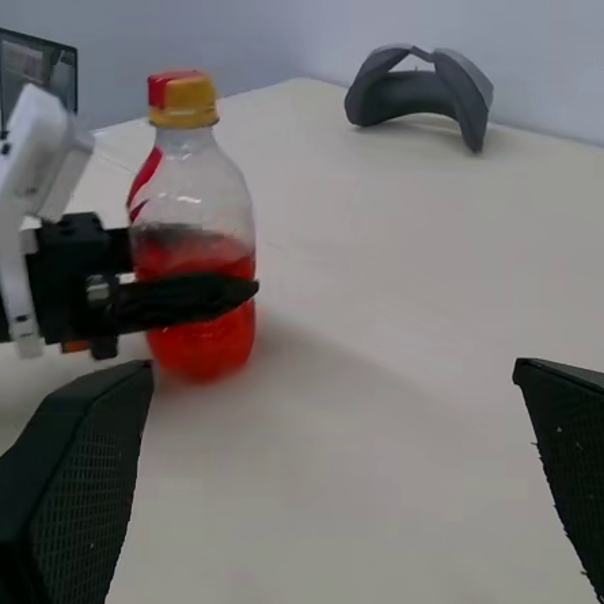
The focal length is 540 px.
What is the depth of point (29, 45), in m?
0.860
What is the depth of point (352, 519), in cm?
23.3
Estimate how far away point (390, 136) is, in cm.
62.2
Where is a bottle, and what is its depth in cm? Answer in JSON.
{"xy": [187, 204], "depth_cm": 24.8}
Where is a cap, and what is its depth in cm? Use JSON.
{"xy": [182, 95], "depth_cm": 23.1}
